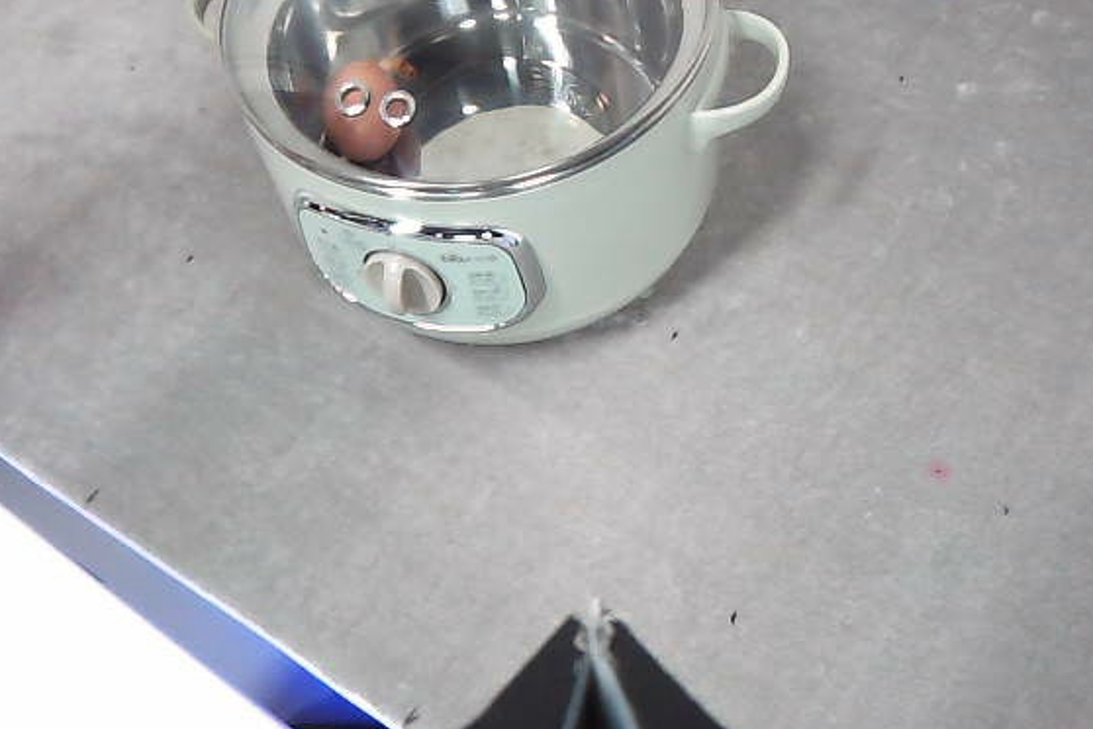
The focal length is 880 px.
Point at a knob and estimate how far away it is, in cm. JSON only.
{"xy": [410, 287], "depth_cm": 43.0}
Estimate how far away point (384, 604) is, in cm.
44.1
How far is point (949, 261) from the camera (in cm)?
50.3
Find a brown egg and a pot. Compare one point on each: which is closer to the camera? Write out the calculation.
Brown egg: pixel (365, 104), depth ≈ 47.5 cm
Pot: pixel (543, 179), depth ≈ 37.7 cm
Depths: 37.7 < 47.5
Closer to the camera: pot
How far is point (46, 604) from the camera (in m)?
0.452
